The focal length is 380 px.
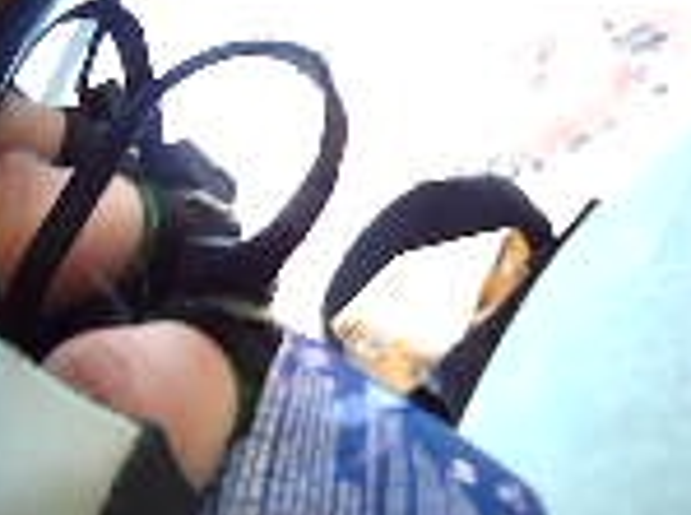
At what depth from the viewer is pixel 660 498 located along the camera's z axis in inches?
3.45

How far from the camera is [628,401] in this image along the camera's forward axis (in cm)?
13.5

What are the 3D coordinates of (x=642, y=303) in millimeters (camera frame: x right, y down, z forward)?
(163, 21, 165)

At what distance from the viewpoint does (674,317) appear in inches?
5.36

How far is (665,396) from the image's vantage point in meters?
0.115

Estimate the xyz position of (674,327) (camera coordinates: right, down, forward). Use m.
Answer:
(0.157, 0.029, 0.133)

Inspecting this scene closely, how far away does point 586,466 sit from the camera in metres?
0.135

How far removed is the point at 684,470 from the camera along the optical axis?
0.281ft

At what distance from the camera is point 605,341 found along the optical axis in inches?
6.96

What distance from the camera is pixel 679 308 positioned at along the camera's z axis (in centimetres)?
13.7

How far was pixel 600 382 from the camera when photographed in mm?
160
